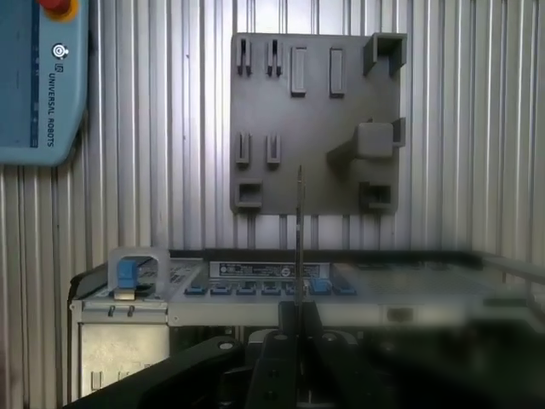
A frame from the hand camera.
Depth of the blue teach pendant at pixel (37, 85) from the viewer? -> 361 millimeters
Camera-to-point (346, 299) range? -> 258 millimeters
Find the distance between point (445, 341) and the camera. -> 405 millimeters
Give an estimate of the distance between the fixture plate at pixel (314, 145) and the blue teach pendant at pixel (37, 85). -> 315 millimeters
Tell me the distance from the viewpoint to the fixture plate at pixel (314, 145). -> 405 millimeters
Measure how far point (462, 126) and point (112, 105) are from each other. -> 434 millimeters
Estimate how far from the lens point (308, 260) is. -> 401 millimeters
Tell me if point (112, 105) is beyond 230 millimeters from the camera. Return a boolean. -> true
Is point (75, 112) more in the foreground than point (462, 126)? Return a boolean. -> true
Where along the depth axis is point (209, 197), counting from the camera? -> 408 millimeters
